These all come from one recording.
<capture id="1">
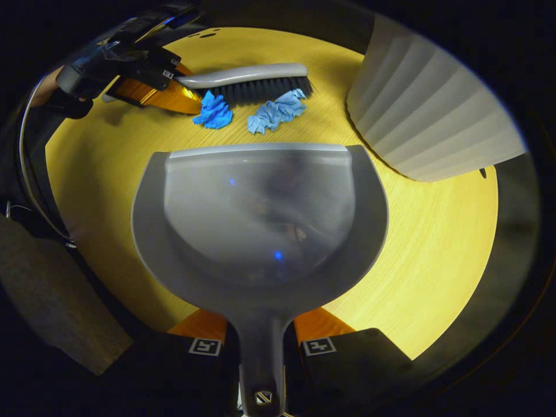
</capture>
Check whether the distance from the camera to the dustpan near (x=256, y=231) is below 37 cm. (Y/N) Y
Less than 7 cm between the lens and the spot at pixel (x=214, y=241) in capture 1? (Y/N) N
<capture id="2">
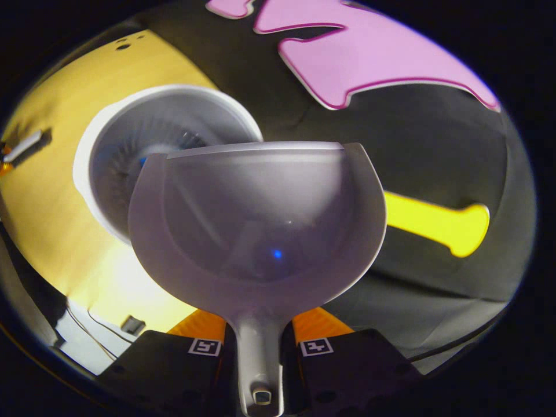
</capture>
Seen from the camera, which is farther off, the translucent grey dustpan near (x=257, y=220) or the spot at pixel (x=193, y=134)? The spot at pixel (x=193, y=134)
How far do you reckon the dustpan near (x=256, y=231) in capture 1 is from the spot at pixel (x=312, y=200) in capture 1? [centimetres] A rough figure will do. ~6 cm
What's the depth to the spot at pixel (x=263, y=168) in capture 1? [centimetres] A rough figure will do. ~17 cm
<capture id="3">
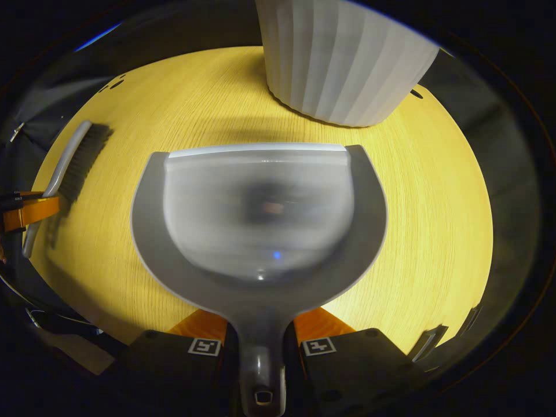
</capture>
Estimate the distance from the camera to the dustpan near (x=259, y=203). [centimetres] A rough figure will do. ~16 cm
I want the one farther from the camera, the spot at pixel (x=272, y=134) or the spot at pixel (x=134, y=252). The spot at pixel (x=272, y=134)
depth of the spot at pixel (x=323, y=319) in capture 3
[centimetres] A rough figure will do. ~9 cm
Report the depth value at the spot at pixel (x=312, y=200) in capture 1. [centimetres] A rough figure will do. ~16 cm
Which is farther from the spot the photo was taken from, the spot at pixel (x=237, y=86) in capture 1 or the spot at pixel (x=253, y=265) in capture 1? The spot at pixel (x=237, y=86) in capture 1
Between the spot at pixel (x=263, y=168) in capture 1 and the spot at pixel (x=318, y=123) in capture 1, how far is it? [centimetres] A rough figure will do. ~11 cm
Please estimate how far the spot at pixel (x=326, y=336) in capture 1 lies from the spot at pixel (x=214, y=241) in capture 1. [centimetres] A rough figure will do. ~12 cm
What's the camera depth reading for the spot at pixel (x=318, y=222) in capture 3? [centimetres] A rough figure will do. ~16 cm
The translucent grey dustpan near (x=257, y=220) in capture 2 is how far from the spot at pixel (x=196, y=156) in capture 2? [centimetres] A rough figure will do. ~9 cm
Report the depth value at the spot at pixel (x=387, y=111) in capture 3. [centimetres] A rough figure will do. ~16 cm
